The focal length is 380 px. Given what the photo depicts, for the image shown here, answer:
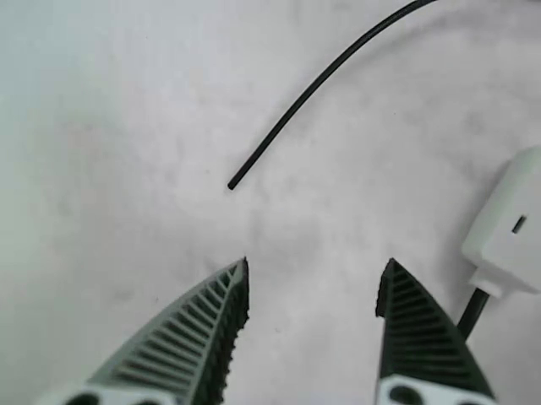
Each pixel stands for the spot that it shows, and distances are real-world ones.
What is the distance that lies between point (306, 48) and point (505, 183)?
8.8 centimetres

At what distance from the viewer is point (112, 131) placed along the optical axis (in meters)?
0.167

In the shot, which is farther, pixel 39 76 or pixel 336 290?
pixel 39 76

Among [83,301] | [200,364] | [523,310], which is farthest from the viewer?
[83,301]

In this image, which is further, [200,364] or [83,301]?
[83,301]

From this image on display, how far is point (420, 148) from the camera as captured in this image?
0.478 ft

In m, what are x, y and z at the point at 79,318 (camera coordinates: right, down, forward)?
(-0.078, 0.051, 0.164)

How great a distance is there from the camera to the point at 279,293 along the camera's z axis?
5.96 inches

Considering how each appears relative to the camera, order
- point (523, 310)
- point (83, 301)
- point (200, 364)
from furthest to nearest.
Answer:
1. point (83, 301)
2. point (523, 310)
3. point (200, 364)

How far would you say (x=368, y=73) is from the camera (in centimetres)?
15.0

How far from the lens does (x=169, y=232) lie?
16.0 centimetres

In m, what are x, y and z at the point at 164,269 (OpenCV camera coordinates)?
(-0.040, 0.030, 0.159)

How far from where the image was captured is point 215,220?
0.515 ft

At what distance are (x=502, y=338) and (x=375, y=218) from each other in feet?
0.203

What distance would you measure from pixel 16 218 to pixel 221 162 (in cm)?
9.7

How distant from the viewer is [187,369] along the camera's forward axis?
8.5 cm

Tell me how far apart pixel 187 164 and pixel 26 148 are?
0.076 metres

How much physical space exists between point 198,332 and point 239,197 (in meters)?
0.070

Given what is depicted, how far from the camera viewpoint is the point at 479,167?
142mm

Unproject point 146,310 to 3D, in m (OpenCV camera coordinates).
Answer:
(-0.048, 0.047, 0.159)

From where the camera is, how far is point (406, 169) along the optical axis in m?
0.146

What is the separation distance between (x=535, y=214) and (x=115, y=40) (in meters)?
0.174
